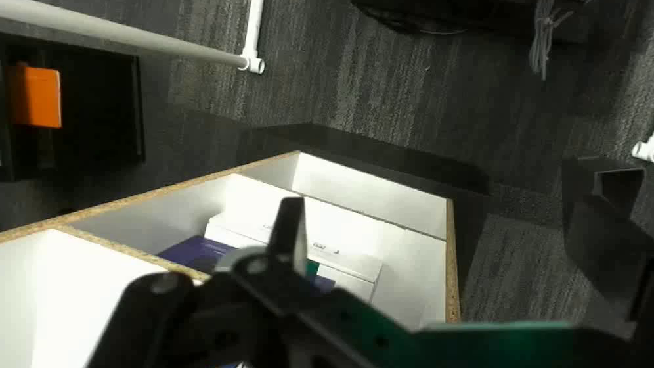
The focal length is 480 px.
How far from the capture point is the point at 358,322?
0.09 m

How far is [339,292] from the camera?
0.313 feet

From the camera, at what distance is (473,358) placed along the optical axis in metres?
0.08

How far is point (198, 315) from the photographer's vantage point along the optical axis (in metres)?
0.10

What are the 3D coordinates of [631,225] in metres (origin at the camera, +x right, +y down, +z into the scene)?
(0.086, 0.012, 0.129)

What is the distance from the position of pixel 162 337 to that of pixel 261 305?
0.02 metres

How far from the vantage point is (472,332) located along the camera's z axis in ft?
0.30

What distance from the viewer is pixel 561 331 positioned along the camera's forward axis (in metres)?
0.09

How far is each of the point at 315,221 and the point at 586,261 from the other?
20.28 inches

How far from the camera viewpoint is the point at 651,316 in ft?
0.28

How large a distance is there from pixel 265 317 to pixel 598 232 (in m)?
0.10

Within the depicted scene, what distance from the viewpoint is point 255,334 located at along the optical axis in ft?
0.38

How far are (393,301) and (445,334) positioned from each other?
0.55m

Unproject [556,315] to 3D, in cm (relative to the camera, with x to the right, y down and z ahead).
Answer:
(66.3, 38.1, 133.6)

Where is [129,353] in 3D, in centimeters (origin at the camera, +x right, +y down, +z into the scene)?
(-3.5, 3.0, 8.7)

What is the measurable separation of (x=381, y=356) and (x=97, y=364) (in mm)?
49

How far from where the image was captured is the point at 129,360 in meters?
0.09
